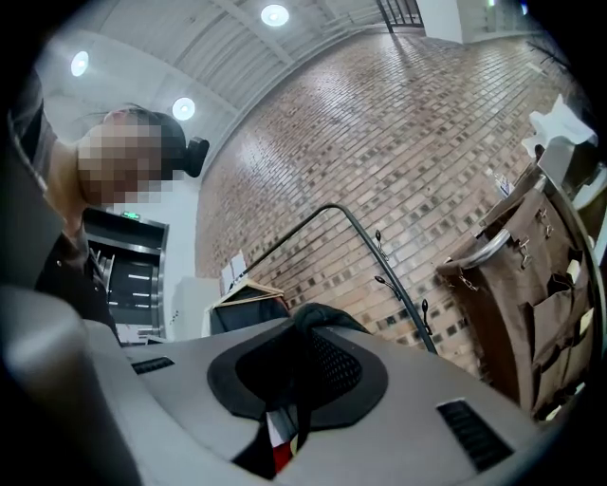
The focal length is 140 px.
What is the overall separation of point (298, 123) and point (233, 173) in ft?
4.145

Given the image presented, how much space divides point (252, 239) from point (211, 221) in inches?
52.31

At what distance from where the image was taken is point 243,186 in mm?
1694

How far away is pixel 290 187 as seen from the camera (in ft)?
3.864

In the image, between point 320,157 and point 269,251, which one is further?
point 320,157

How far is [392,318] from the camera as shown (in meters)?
0.587

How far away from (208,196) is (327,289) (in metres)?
2.990

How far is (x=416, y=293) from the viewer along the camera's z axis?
554 millimetres

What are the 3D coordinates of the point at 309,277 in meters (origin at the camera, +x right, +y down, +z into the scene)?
(0.034, 0.228, 0.895)

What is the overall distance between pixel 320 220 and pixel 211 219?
198.1cm

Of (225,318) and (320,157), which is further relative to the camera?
(320,157)

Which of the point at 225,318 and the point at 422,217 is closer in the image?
the point at 422,217

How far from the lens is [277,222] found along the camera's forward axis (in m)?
1.169

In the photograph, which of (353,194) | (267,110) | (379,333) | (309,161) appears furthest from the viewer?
(267,110)

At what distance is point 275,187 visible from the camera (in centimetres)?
129.7

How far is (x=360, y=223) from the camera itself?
78.6 cm

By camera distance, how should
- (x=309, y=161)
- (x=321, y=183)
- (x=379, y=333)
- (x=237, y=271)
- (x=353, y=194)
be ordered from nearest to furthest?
(x=379, y=333)
(x=353, y=194)
(x=321, y=183)
(x=309, y=161)
(x=237, y=271)

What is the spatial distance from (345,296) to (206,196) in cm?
327.0

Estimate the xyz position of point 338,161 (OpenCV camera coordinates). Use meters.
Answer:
(0.249, -0.589, 0.963)

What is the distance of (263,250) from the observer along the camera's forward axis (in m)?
1.194

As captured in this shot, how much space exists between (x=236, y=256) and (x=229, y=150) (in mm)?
2632

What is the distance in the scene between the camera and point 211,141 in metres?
3.194

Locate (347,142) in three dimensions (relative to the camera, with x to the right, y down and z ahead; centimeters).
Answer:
(33.2, -76.0, 95.1)
